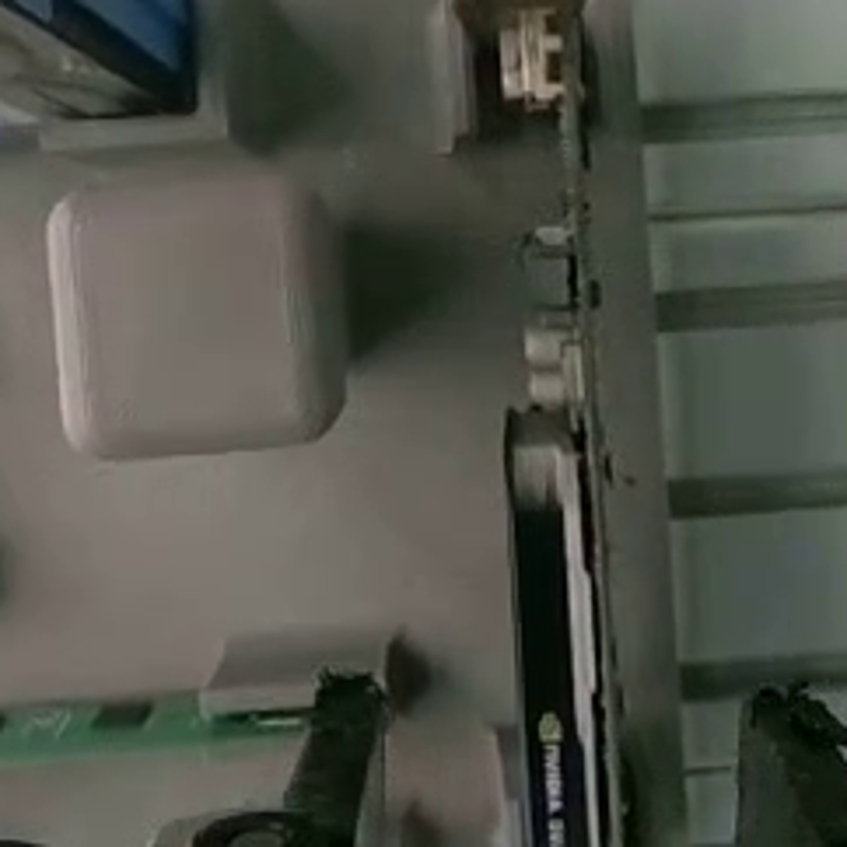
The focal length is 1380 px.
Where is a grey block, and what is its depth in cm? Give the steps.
Location: (194, 271)
Edges: (187, 162), (210, 451)
Size in the image = √((210 − 187)² + (451 − 162)²) = 290 px
Actual size ≈ 3.1 cm
Depth = focal length × actual size / size in the image = 1380 × 3.1 / 290 = 14.8 cm
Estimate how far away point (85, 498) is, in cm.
28.1
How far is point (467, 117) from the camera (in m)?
0.248
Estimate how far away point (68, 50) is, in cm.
18.7
